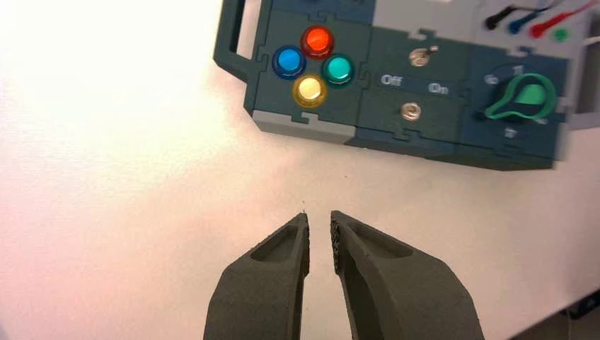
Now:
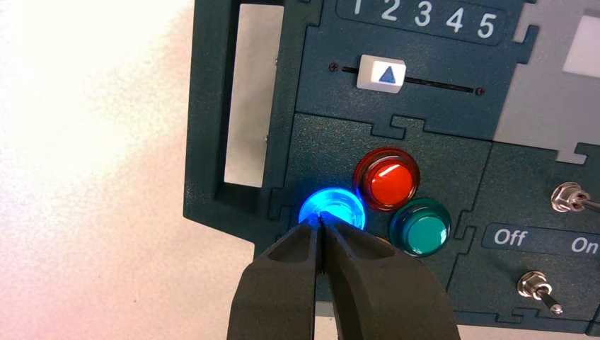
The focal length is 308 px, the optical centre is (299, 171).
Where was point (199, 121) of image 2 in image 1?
[226, 12]
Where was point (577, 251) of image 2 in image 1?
[435, 92]
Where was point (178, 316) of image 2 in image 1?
[194, 190]
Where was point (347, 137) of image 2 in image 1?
[297, 20]
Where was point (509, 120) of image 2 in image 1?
[379, 15]
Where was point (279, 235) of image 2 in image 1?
[261, 71]
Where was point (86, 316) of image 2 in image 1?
[132, 186]
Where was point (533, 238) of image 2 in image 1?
[405, 81]
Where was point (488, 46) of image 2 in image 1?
out of view
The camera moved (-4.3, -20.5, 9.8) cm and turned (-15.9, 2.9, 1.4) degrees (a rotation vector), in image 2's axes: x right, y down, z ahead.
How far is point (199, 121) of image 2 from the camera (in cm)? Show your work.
In image 1: (226, 12)
Lens distortion: small
Corrected for the turn = (226, 12) rotated by (15.9, -2.9, -1.4) degrees = (185, -120)
Disparity in y = -120 - 121 = -241 px
Pixels from centre = -120 - 171 = -291 px
Depth = (focal length * move down - pixels from centre * move ahead) / disparity = (308 * (-20.5) - (-291) * 9.8) / (-241) = (-6314 - (-2851.8)) / (-241) = -3462.2 / (-241) = 14.4 cm
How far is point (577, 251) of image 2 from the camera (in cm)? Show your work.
In image 1: (435, 92)
Lens distortion: small
Corrected for the turn = (435, 92) rotated by (15.9, -2.9, -1.4) degrees = (429, -9)
Disparity in y = -9 - 251 = -260 px
Pixels from centre = -9 - 171 = -180 px
Depth = (focal length * move down - pixels from centre * move ahead) / disparity = (308 * (-20.5) - (-180) * 9.8) / (-260) = (-6314 - (-1764)) / (-260) = -4550 / (-260) = 17.5 cm
